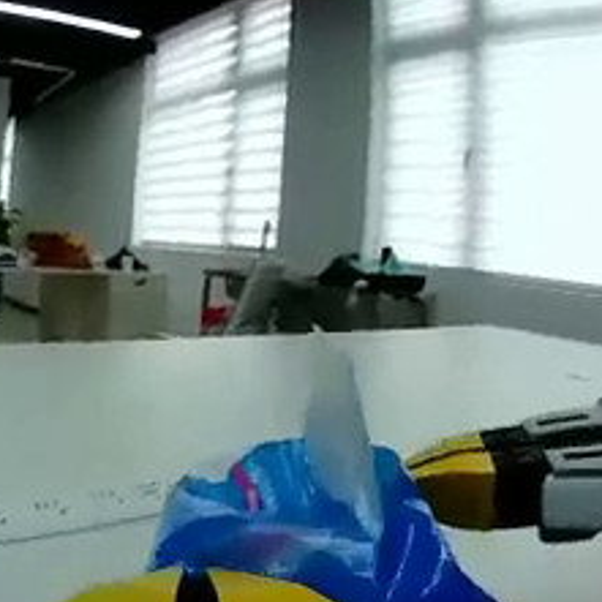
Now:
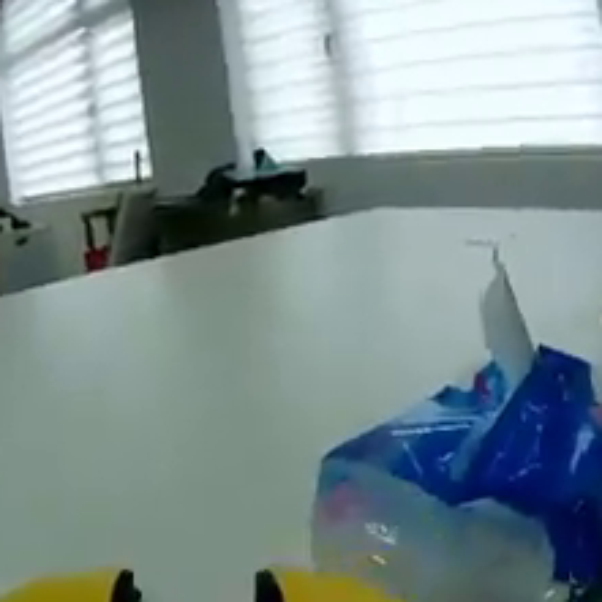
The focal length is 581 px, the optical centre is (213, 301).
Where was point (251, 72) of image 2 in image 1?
[390, 171]
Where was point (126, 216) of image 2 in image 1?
[254, 285]
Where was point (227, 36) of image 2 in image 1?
[373, 130]
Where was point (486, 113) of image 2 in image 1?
out of view
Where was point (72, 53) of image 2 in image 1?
[219, 112]
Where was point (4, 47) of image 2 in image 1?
[153, 91]
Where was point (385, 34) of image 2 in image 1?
[521, 159]
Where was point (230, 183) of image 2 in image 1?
[353, 273]
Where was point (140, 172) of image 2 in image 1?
[265, 243]
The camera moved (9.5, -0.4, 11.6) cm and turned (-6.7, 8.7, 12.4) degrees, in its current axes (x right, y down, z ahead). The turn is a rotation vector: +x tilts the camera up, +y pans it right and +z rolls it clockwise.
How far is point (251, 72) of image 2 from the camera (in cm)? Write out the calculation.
In image 1: (390, 171)
Lens distortion: too large to triangulate
Depth ≈ 270.5 cm
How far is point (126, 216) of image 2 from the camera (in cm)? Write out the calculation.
In image 1: (254, 285)
Lens distortion: small
Corrected for the turn = (254, 285) rotated by (6.7, -8.7, -12.4) degrees = (154, 218)
Disparity in x = 154 − 126 = 28 px
Pixels from centre = 154 − 213 = -59 px
Depth = (focal length × move right − pixels from centre × move ahead) / disparity = (581 × 9.5 − (-59) × 11.6) / 28 = (5519.5 − (-684.4)) / 28 = 6203.9 / 28 = 221.6 cm
